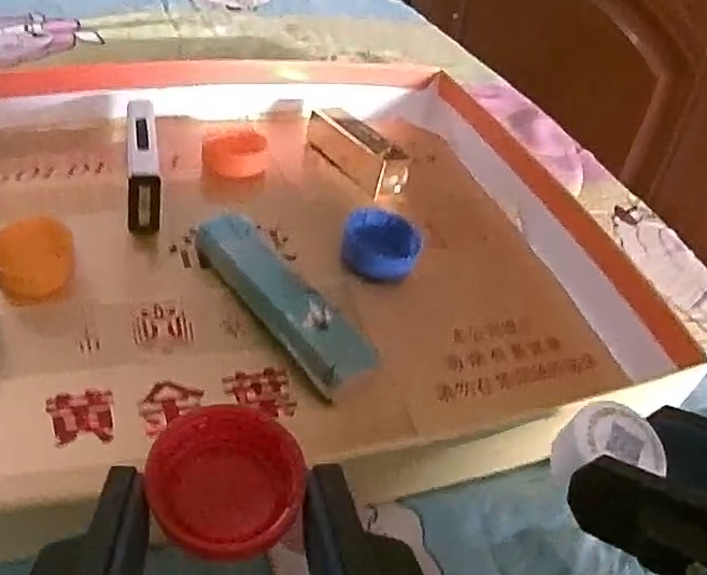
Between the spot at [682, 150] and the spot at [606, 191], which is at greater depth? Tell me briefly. The more distant is the spot at [682, 150].
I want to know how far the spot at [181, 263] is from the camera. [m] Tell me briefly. 0.234 meters or so.
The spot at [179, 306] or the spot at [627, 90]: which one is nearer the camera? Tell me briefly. Should be the spot at [179, 306].
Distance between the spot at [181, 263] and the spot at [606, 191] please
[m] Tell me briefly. It comes to 0.269 meters.
